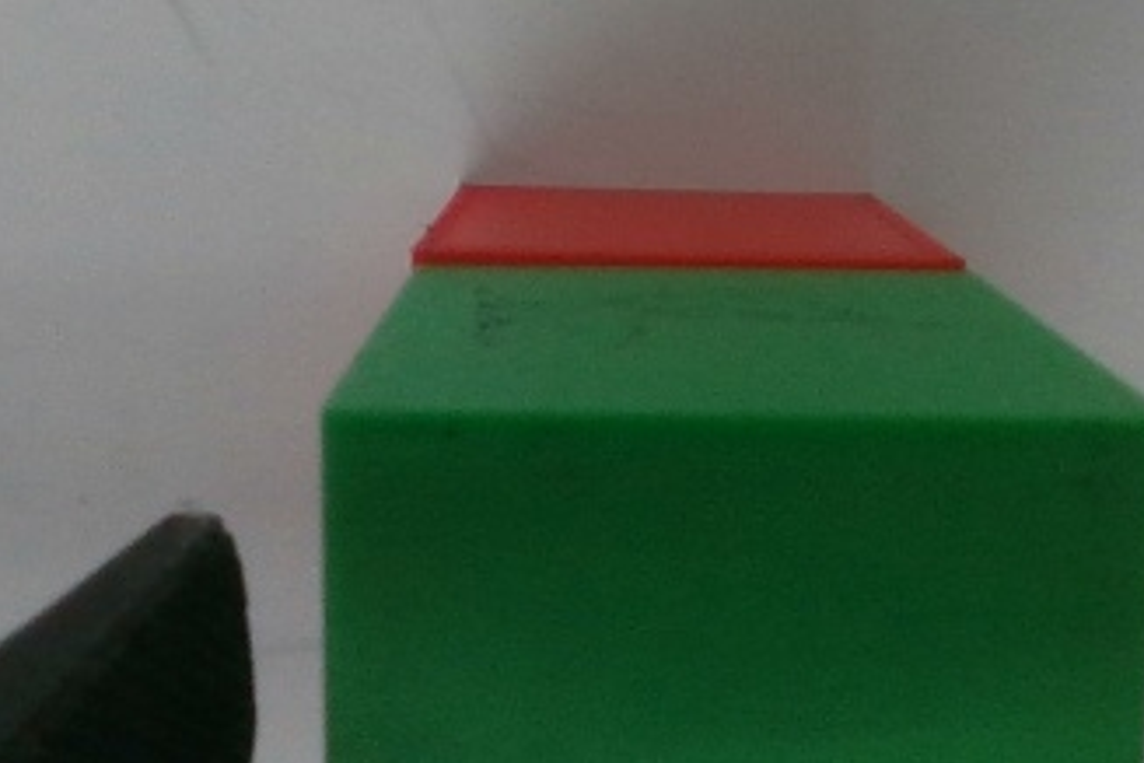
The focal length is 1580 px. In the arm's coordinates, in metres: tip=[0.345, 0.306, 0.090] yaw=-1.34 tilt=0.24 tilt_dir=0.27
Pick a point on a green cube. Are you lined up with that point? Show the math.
Green cube: at (743, 509)
Spot straight below the gripper: (718, 653)
Gap right in the picture ~ 0.000 m
Gap up in the picture ~ 0.017 m
Picture right, in the arm's axes = (cos(yaw), sin(yaw)) = (cos(-1.34), sin(-1.34)) = (0.229, -0.973)
Picture up, in the arm's axes = (-sin(yaw), cos(yaw)) = (0.973, 0.229)
Move = gap right * picture right + gap up * picture up = 0.000 * (0.229, -0.973) + 0.017 * (0.973, 0.229) = (0.017, 0.004) m
New position = tip + move = (0.345, 0.306) + (0.017, 0.004) = (0.362, 0.310) m
Distance to move = sqrt(0.017**2 + 0.004**2) = 0.017 m
Lined up (within 0.02 m)? 0.017 < 0.02, so yes
